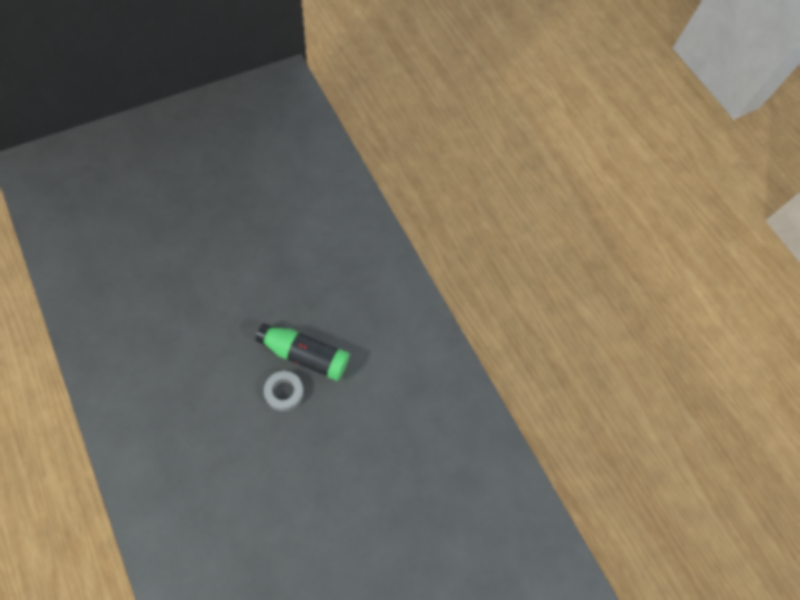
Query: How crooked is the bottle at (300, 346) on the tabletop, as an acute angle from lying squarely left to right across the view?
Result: 22 degrees
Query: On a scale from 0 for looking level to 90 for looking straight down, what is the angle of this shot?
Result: 66 degrees
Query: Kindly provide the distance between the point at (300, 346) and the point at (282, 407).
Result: 0.090 meters
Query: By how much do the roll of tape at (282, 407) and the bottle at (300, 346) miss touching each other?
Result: 0.015 meters
